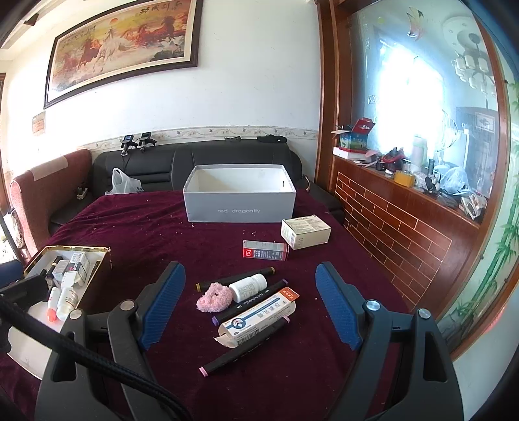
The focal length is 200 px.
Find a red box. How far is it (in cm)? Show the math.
Position in the image: (265, 250)
Endpoints: (242, 248), (288, 252)
Size in pixels = √((288 − 242)² + (252 − 248)²) = 46 px
Real size ≈ 9.4 cm
Depth = focal length × real size / size in pixels = 200 × 9.4 / 46 = 40.9 cm
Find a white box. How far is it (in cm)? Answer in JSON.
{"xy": [306, 232], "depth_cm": 43.6}
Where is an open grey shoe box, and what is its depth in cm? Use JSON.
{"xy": [239, 207], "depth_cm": 51.9}
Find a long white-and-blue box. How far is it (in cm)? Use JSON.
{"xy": [258, 319], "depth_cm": 25.8}
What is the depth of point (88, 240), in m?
0.426
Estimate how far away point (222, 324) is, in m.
0.249
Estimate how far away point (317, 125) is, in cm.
176.8
